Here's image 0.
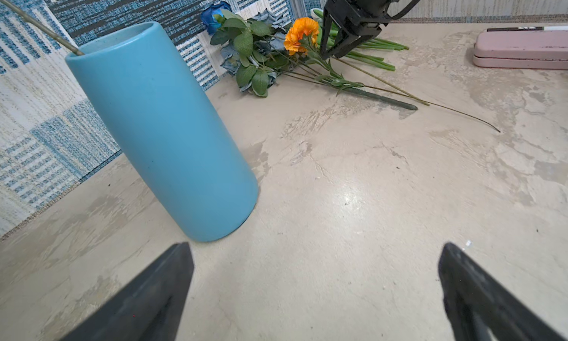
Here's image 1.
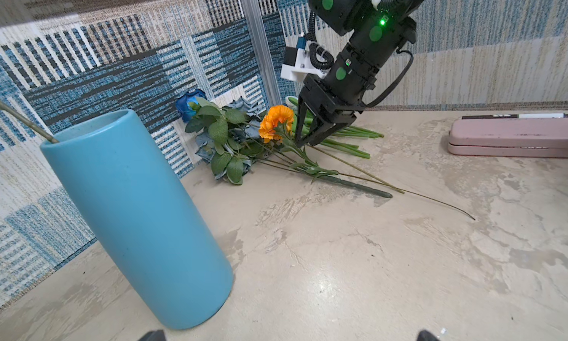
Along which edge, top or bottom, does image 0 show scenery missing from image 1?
Bottom.
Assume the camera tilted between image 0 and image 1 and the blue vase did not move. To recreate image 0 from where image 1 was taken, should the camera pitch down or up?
Down.
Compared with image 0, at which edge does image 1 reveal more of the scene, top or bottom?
Top.
